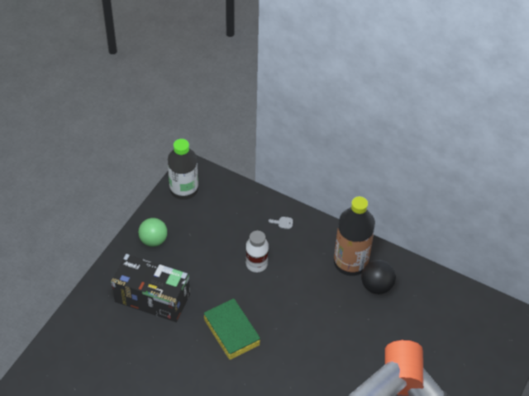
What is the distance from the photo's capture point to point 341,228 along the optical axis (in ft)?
6.571

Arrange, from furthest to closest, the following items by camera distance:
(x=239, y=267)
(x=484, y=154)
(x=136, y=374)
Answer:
1. (x=484, y=154)
2. (x=239, y=267)
3. (x=136, y=374)

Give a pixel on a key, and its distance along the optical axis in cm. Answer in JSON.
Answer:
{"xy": [283, 223], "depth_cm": 217.1}

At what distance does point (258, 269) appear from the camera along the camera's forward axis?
82.41 inches

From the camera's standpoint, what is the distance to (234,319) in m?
2.003

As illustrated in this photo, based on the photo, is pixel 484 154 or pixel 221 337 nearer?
pixel 221 337

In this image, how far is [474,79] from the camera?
220.2cm

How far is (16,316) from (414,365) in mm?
1461

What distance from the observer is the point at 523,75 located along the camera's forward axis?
6.976ft

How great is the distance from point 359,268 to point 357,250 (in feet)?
0.217

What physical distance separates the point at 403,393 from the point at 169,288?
0.553 m

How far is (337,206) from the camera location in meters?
2.761

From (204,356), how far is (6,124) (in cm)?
144.8

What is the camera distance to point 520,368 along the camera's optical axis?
1981 millimetres

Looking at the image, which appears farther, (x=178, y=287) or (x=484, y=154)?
(x=484, y=154)

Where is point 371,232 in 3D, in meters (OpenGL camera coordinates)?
(0.202, -0.065, -2.004)

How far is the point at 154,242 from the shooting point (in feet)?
6.893

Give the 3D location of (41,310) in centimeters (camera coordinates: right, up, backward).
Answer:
(-58.2, -29.5, -277.4)
